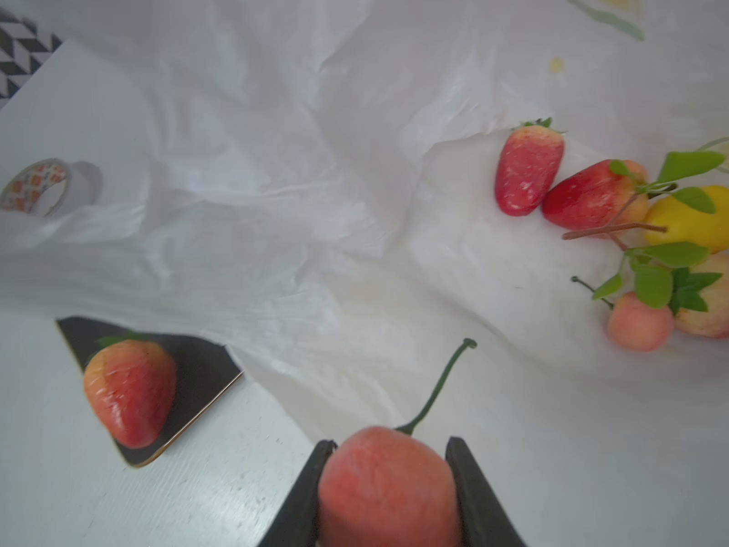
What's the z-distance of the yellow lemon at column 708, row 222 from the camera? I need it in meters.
0.209 m
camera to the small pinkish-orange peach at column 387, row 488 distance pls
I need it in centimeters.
6.8 cm
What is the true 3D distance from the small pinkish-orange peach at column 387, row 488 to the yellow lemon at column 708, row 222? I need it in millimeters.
286 mm
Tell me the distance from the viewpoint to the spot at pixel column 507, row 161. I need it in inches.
10.7 in
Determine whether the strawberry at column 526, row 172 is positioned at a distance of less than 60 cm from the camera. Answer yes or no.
Yes
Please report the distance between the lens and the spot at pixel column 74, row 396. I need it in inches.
11.2 in
